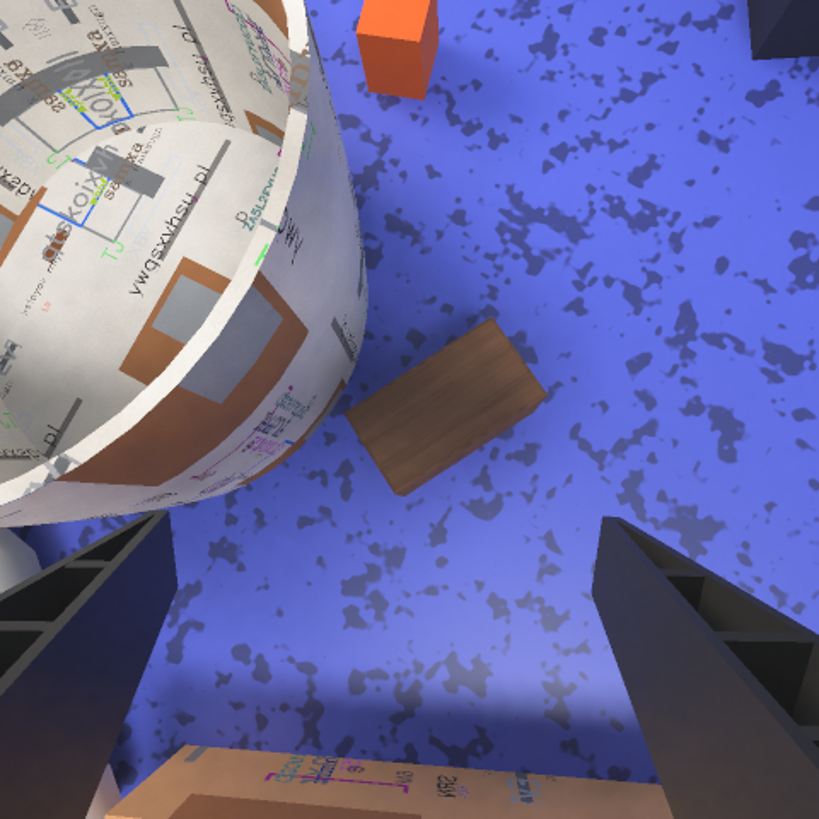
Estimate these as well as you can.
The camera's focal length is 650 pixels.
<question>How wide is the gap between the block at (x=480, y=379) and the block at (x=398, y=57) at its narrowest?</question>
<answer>0.11 m</answer>
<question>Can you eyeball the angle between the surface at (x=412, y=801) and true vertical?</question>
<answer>0 deg</answer>
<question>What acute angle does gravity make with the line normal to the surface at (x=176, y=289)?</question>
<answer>0 deg</answer>
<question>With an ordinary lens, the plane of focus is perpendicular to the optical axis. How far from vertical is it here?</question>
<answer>80 deg</answer>
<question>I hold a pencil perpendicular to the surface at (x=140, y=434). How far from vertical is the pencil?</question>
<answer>90 deg</answer>
